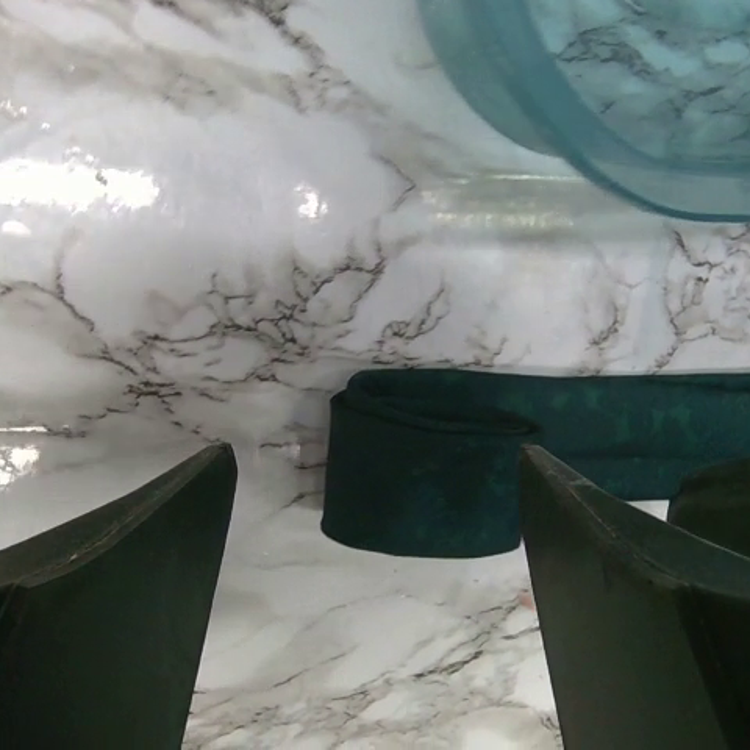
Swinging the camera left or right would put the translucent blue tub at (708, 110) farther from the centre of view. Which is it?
left
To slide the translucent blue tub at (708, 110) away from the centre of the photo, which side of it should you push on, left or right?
left
